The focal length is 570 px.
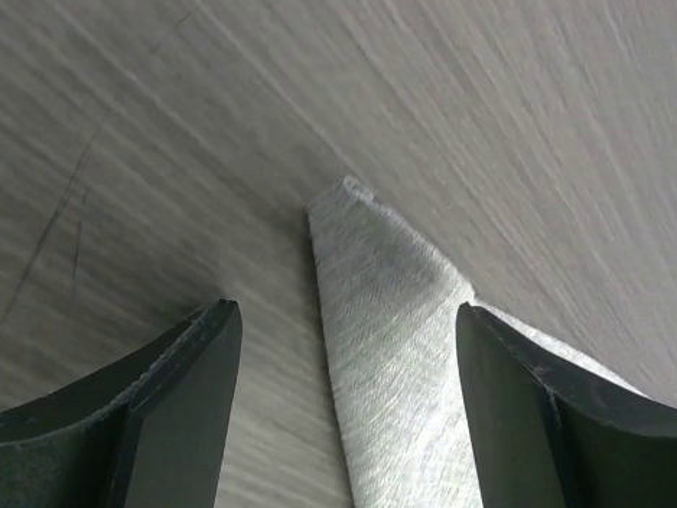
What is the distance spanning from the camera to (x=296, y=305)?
0.17 m

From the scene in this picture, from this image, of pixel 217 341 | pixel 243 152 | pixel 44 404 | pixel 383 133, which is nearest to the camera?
pixel 44 404

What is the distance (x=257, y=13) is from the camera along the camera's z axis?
0.464 ft

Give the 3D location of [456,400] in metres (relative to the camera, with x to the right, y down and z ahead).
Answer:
(0.046, 0.056, 0.217)

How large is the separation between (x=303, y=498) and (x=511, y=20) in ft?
0.59

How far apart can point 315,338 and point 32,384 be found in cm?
7.8

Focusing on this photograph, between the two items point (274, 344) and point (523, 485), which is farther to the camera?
point (274, 344)

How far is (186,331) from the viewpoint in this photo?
0.398 ft

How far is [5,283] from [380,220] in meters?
0.09

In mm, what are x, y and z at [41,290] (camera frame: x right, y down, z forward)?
(-65, 8, 126)

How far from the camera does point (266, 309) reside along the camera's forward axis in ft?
0.53

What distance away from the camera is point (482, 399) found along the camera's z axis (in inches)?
4.75

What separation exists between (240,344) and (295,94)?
6.9 cm

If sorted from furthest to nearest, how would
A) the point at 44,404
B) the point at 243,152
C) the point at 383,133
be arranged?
the point at 383,133 > the point at 243,152 > the point at 44,404

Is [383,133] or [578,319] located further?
[578,319]

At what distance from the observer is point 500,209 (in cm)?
21.9

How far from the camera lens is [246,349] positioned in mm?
162

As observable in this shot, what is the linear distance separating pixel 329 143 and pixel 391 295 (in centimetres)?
4.7

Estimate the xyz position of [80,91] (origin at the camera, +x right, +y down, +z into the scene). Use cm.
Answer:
(-5.5, -3.5, 12.2)

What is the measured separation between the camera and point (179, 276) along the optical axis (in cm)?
14.5

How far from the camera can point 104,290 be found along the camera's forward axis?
13.4 cm

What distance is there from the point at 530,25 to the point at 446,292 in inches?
4.46
